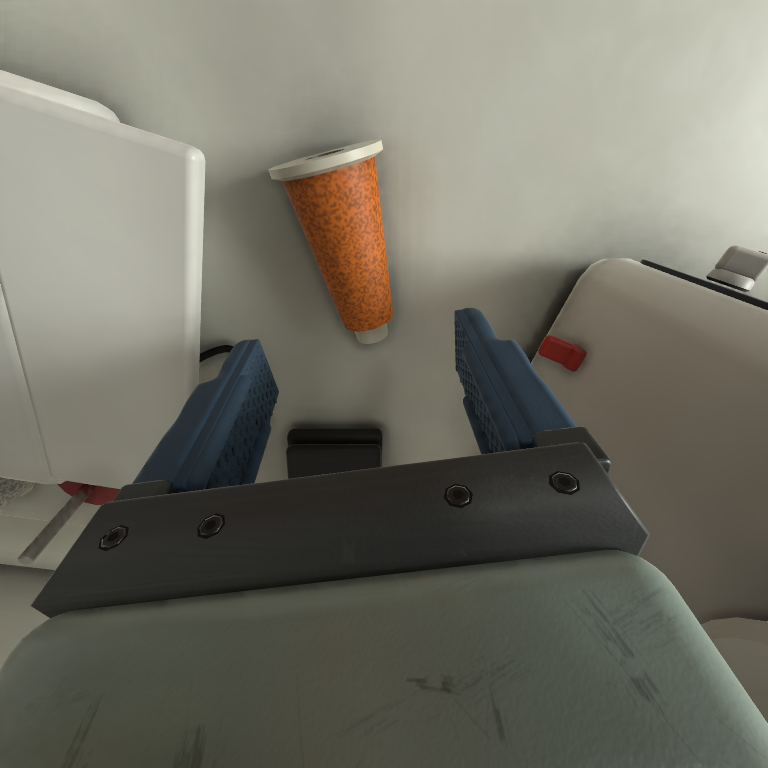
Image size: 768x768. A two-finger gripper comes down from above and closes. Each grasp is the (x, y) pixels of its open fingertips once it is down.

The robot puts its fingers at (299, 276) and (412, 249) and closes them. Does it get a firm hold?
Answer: Yes

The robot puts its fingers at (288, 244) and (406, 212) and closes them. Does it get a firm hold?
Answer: Yes

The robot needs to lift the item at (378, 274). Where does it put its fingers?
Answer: [[301, 260], [403, 235]]

